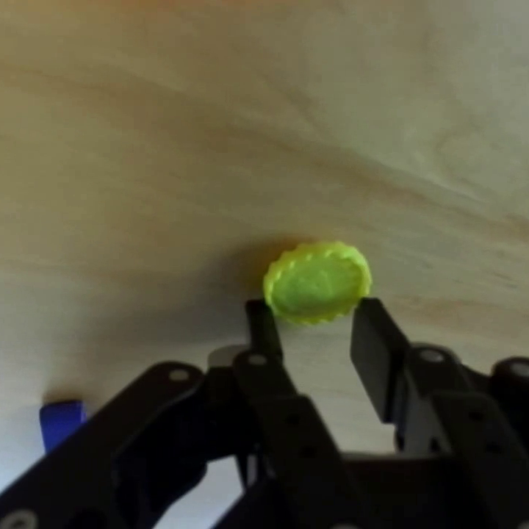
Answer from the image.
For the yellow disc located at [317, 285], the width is 3.3 cm.
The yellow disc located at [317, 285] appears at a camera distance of 16.4 cm.
